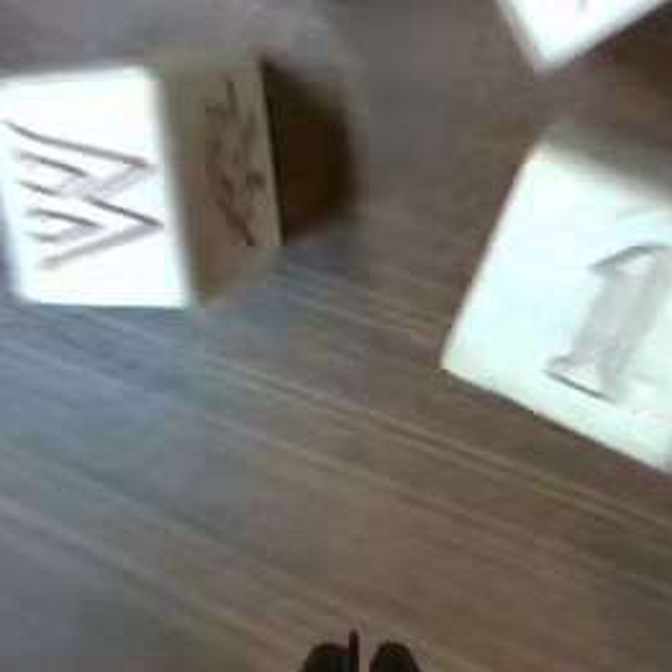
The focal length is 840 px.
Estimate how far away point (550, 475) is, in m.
0.137
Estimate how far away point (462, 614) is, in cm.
15.5
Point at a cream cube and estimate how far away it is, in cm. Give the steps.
Pixel: (121, 147)
Opposite edges: (112, 67), (135, 304)
Size in pixels = √((135 - 112)² + (304 - 67)²) = 238 px
Physical size ≈ 3.0 cm
Distance from the camera = focal length · physical size / size in pixels = 840 · 3.0 / 238 = 10.6 cm
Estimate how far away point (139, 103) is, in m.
0.099
